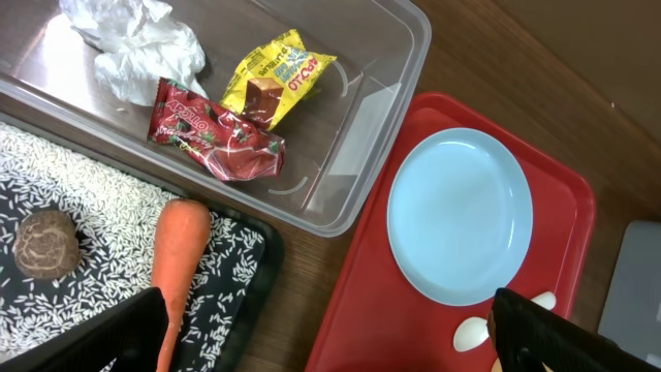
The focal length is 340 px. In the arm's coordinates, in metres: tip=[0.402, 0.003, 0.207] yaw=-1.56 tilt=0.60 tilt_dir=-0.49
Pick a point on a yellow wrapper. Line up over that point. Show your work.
Yellow wrapper: pixel (281, 68)
Spot straight below the gripper: (254, 237)
Error right in the picture ≈ 0.016 m
Error up in the picture ≈ 0.141 m
Picture right, in the arm's axes = (cos(yaw), sin(yaw)) = (cos(-1.56), sin(-1.56)) = (0.011, -1.000)
Picture up, in the arm's axes = (-sin(yaw), cos(yaw)) = (1.000, 0.011)
Move = error right * picture right + error up * picture up = 0.016 * (0.011, -1.000) + 0.141 * (1.000, 0.011) = (0.141, -0.014) m
New position = tip + move = (0.402, 0.003) + (0.141, -0.014) = (0.543, -0.011) m
Distance to move = sqrt(0.141^2 + (-0.014)^2) = 0.142 m
Lined up already (within 0.02 m)? 0.142 >= 0.02, so no
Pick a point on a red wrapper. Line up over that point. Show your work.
Red wrapper: pixel (240, 151)
Spot straight below the gripper: (254, 237)
Error right in the picture ≈ -0.016 m
Error up in the picture ≈ 0.070 m
Picture right, in the arm's axes = (cos(yaw), sin(yaw)) = (cos(-1.56), sin(-1.56)) = (0.011, -1.000)
Picture up, in the arm's axes = (-sin(yaw), cos(yaw)) = (1.000, 0.011)
Move = error right * picture right + error up * picture up = -0.016 * (0.011, -1.000) + 0.070 * (1.000, 0.011) = (0.070, 0.017) m
New position = tip + move = (0.402, 0.003) + (0.070, 0.017) = (0.472, 0.020) m
Distance to move = sqrt(0.070^2 + 0.017^2) = 0.072 m
Lined up already (within 0.02 m)? 0.072 >= 0.02, so no
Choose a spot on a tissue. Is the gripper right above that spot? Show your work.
Tissue: pixel (148, 42)
Spot straight below the gripper: (254, 237)
Error right in the picture ≈ -0.084 m
Error up in the picture ≈ 0.148 m
Picture right, in the arm's axes = (cos(yaw), sin(yaw)) = (cos(-1.56), sin(-1.56)) = (0.011, -1.000)
Picture up, in the arm's axes = (-sin(yaw), cos(yaw)) = (1.000, 0.011)
Move = error right * picture right + error up * picture up = -0.084 * (0.011, -1.000) + 0.148 * (1.000, 0.011) = (0.147, 0.086) m
New position = tip + move = (0.402, 0.003) + (0.147, 0.086) = (0.549, 0.089) m
Distance to move = sqrt(0.147^2 + 0.086^2) = 0.170 m
Lined up (within 0.02 m)? 0.170 >= 0.02, so no
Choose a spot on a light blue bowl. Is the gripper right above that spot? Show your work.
Light blue bowl: pixel (460, 202)
Spot straight below the gripper: (254, 237)
Error right in the picture ≈ 0.222 m
Error up in the picture ≈ 0.034 m
Picture right, in the arm's axes = (cos(yaw), sin(yaw)) = (cos(-1.56), sin(-1.56)) = (0.011, -1.000)
Picture up, in the arm's axes = (-sin(yaw), cos(yaw)) = (1.000, 0.011)
Move = error right * picture right + error up * picture up = 0.222 * (0.011, -1.000) + 0.034 * (1.000, 0.011) = (0.036, -0.222) m
New position = tip + move = (0.402, 0.003) + (0.036, -0.222) = (0.438, -0.219) m
Distance to move = sqrt(0.036^2 + (-0.222)^2) = 0.225 m
Lined up (within 0.02 m)? 0.225 >= 0.02, so no
